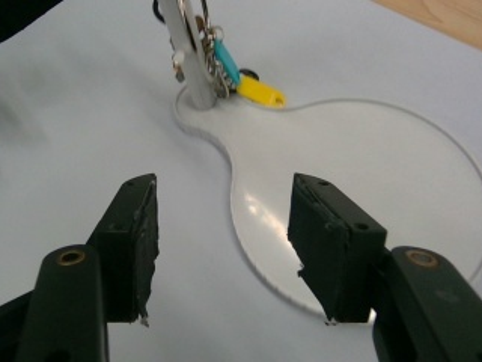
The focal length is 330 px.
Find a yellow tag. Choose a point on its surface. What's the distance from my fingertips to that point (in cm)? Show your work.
Where the fingertips would meet: pixel (222, 199), depth ≈ 11.2 cm
Yellow tag: pixel (253, 89), depth ≈ 28.7 cm
Forward = object depth − fingertip depth = 28.7 − 11.2 = 17.5 cm
Right of the fingertips ≈ 4.1 cm
Down from the fingertips ≈ -8.6 cm
Total distance = √(forward² + right² + down²) = √(17.5² + 4.1² + (-8.6)²) = 19.9 cm
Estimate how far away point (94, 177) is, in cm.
30.2
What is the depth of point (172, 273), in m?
0.247
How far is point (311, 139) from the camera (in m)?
0.259
